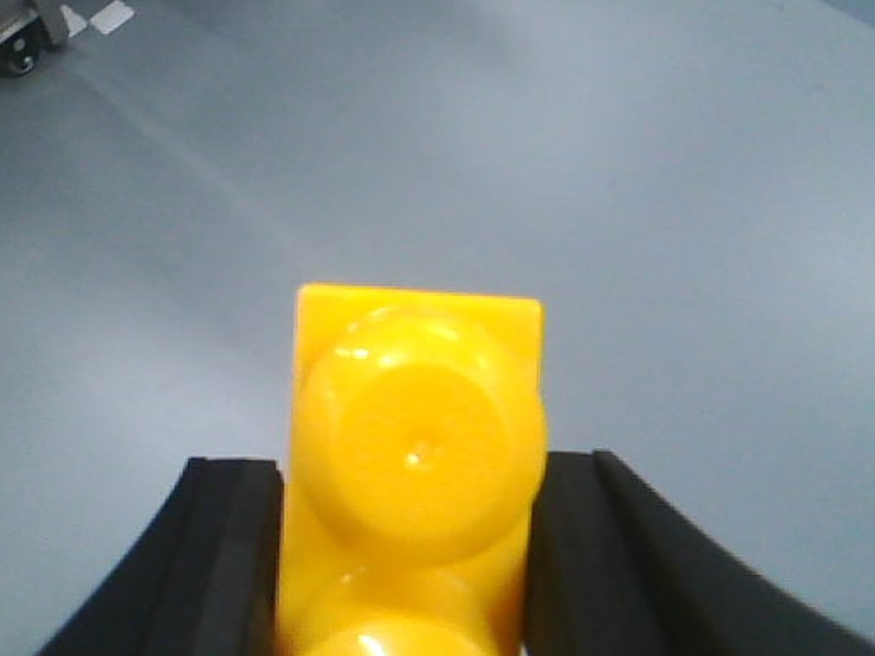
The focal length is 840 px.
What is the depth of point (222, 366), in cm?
116.8
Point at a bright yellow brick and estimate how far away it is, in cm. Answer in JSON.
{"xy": [417, 438], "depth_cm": 9.9}
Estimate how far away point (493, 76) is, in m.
1.45
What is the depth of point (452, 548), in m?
0.10
